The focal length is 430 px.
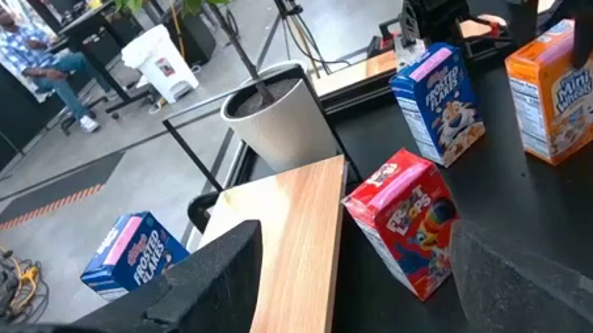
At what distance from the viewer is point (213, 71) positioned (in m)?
4.186

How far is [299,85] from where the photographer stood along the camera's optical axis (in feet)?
1.731

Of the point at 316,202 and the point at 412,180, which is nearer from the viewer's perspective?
the point at 412,180

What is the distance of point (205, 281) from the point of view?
7.2 cm

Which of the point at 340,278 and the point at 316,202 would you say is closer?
the point at 340,278

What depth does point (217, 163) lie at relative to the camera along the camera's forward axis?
2768 mm

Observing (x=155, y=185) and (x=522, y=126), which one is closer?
(x=522, y=126)

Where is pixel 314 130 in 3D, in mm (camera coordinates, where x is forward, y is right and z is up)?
(556, 24, 47)

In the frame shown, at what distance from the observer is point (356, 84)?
72.9cm

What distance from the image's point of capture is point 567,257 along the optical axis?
1.137ft

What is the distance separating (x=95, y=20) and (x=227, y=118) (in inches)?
160.39

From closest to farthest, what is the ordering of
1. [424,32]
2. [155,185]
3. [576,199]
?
1. [576,199]
2. [424,32]
3. [155,185]

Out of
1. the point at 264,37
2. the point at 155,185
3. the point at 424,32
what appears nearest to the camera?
the point at 424,32

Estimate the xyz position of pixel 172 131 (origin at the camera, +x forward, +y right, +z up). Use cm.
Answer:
(56.9, -16.3, 4.6)

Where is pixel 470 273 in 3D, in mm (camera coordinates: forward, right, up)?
(92, 39, -24)

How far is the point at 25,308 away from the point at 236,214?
2.612m

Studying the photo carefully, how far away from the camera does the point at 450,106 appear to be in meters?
0.464

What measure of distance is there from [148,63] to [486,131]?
12.310 ft

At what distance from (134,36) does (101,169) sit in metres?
1.666

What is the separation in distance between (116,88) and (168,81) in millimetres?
695

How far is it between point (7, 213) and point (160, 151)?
1814 mm

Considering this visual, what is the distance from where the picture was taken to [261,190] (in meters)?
0.574

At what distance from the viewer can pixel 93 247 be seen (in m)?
2.715
